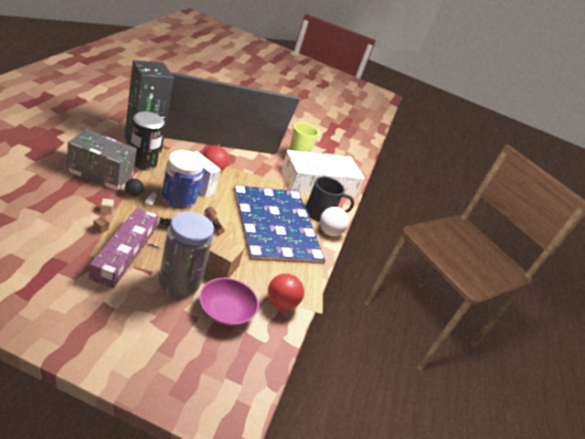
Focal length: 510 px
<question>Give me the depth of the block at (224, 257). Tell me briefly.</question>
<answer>Close to 94 centimeters.</answer>
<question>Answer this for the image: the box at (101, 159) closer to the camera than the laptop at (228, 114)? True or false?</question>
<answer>true</answer>
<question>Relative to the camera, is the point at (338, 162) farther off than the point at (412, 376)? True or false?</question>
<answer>false</answer>
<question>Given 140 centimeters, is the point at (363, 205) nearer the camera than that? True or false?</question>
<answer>false</answer>
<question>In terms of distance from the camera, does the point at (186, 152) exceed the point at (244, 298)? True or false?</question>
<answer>true</answer>
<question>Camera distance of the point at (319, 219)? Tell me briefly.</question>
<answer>I'd say 121 centimeters.</answer>
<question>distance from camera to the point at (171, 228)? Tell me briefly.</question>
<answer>About 84 centimeters.</answer>
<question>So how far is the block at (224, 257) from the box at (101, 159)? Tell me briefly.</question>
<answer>Just about 35 centimeters.</answer>
